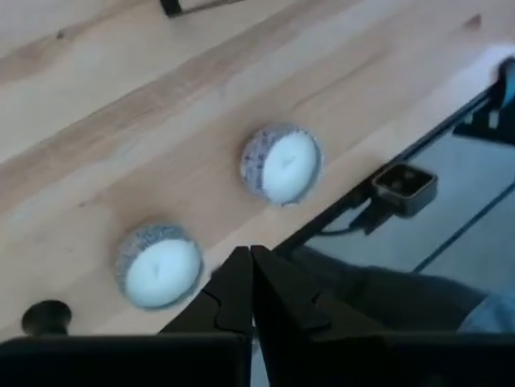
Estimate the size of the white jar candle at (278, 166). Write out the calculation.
Real size ≈ 5.6 cm
Endpoints: (263, 196), (299, 128)
Size in pixels = √((299 − 263)² + (196 − 128)²) = 77 px
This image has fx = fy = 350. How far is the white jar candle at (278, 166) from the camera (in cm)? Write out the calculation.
Depth = focal length × real size ÷ size in pixels = 350 × 5.6 ÷ 77 = 25.5 cm
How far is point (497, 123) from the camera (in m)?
0.629
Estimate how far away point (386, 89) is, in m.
0.326
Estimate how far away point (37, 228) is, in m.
0.221
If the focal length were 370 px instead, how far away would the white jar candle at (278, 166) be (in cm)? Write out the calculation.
Depth = focal length × real size ÷ size in pixels = 370 × 5.6 ÷ 77 = 26.9 cm
